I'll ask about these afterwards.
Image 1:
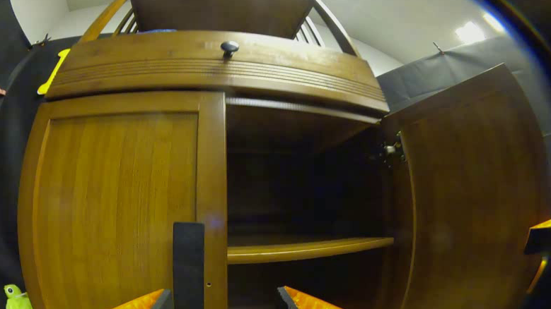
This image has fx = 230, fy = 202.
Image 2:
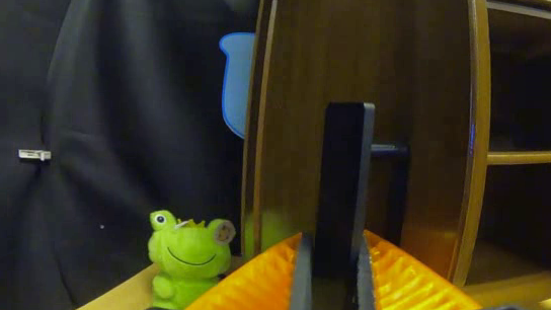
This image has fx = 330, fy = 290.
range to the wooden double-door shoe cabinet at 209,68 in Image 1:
287 mm
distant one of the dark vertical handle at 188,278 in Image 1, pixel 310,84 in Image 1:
pixel 310,84 in Image 1
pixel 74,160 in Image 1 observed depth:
191 mm
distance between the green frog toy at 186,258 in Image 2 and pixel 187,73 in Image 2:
542 mm
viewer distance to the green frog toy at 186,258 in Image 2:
483 mm
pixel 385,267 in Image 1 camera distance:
316 mm
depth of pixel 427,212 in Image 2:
137 mm
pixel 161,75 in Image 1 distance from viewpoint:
261 mm
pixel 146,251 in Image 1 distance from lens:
192 mm
